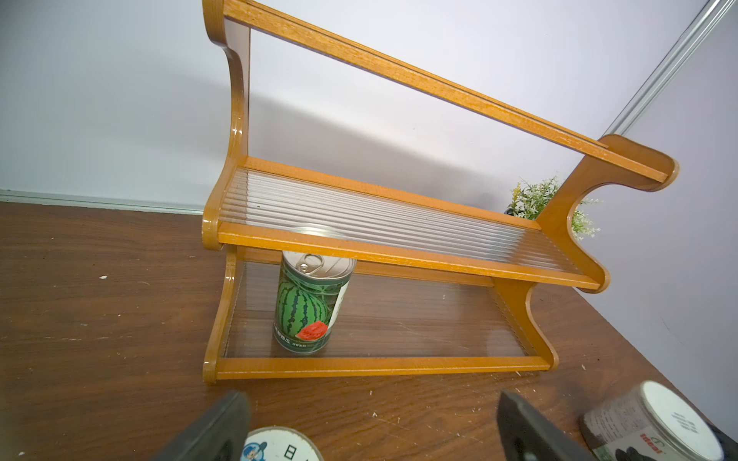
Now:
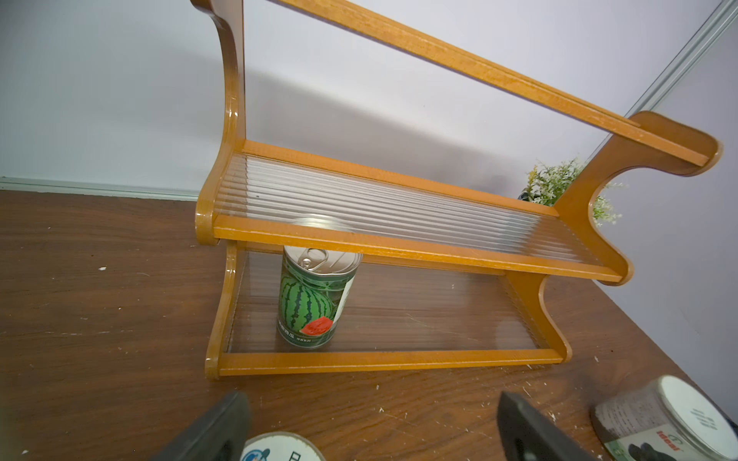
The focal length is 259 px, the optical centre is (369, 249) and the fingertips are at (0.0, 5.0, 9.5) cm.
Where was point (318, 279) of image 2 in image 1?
[314, 283]
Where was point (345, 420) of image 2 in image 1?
[339, 424]
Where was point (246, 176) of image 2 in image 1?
[247, 189]
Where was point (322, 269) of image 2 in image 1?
[318, 273]
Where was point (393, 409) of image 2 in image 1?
[386, 414]
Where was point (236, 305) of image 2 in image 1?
[234, 313]
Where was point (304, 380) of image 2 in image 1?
[299, 385]
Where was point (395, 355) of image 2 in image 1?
[388, 361]
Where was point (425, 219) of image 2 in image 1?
[416, 230]
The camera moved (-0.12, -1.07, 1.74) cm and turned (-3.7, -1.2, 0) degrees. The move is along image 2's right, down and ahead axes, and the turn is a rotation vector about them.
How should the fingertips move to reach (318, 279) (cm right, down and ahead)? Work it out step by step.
Same point in image 1: (314, 283)
Lens distortion: small
Corrected for the turn = (314, 283) rotated by (3.7, 1.2, 0) degrees = (320, 266)
Disparity in y = 266 - 279 = -13 px
Pixels from centre = 266 - 249 = 17 px
Depth = (focal length * move down - pixels from centre * move ahead) / disparity = (259 * (-1.07) - 17 * 1.74) / (-13) = (-277.13 - 29.58) / (-13) = -306.71 / (-13) = 23.6 cm
Right of the camera ~ -4.7 cm
Down from the camera ~ 2.5 cm
From the fingertips = (right, down, depth) - fingertips = (-4.7, 2.5, 23.6) - (0.0, 5.0, 9.5) = (-4.7, -2.5, 14.1) cm
Is that point where the fingertips would close? no
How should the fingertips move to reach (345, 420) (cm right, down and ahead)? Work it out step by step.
Same point in image 1: (339, 424)
Lens distortion: small
Corrected for the turn = (339, 424) rotated by (3.7, 1.2, 0) degrees = (346, 400)
Disparity in y = 400 - 420 = -20 px
Pixels from centre = 400 - 249 = 151 px
Depth = (focal length * move down - pixels from centre * move ahead) / disparity = (259 * (-1.07) - 151 * 1.74) / (-20) = (-277.13 - 262.74) / (-20) = -539.87 / (-20) = 27.0 cm
Right of the camera ~ -2.5 cm
Down from the camera ~ 16.5 cm
From the fingertips = (right, down, depth) - fingertips = (-2.5, 16.5, 27.0) - (0.0, 5.0, 9.5) = (-2.5, 11.5, 17.5) cm
Is that point where the fingertips would close? no
